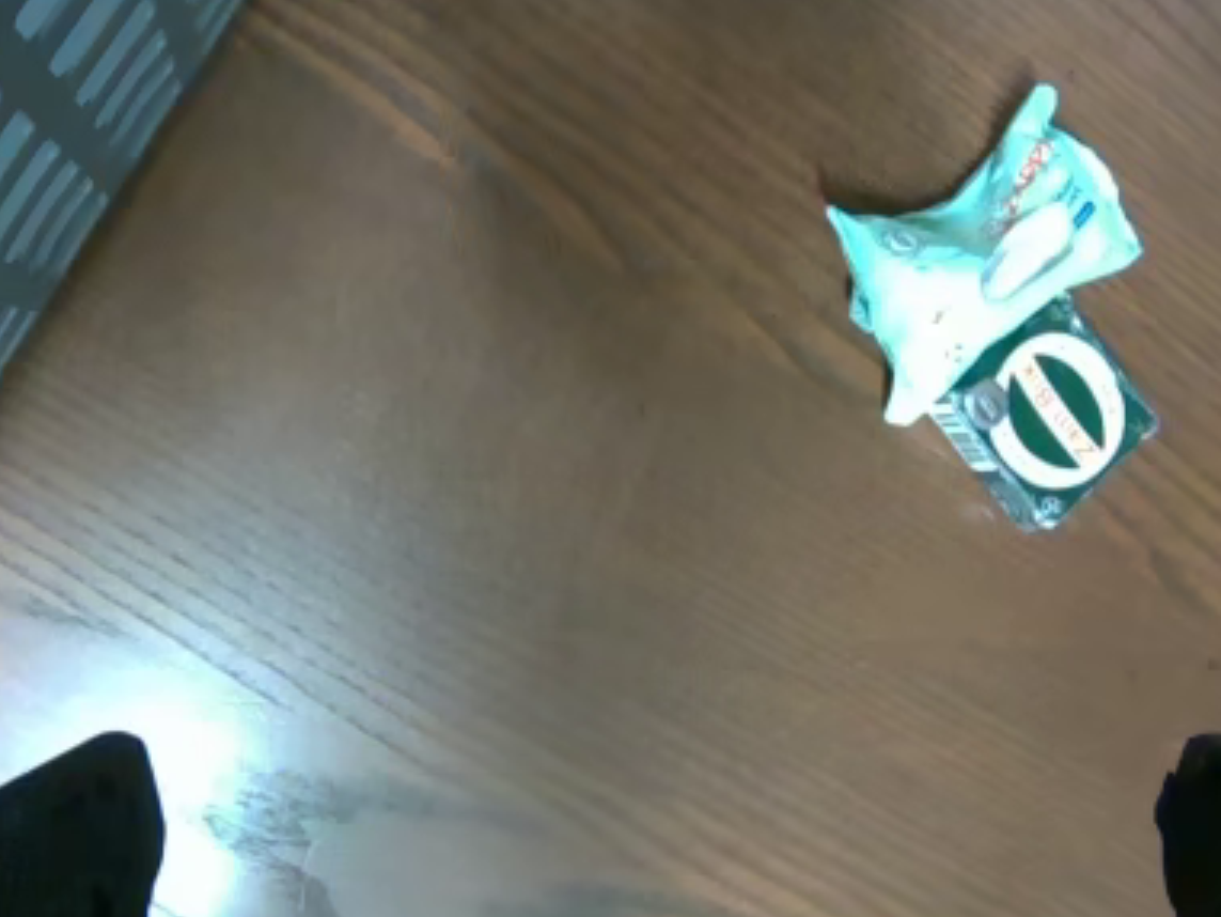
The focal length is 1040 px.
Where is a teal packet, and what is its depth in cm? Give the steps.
Location: (1046, 415)
Endpoints: (978, 473), (1115, 361)
Size in pixels = √((1115 − 978)² + (473 − 361)²) = 177 px
Real size ≈ 6.7 cm
Depth = focal length × real size ÷ size in pixels = 1040 × 6.7 ÷ 177 = 39.4 cm
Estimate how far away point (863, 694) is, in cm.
38.4
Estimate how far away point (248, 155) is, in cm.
33.3
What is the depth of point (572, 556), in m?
0.358
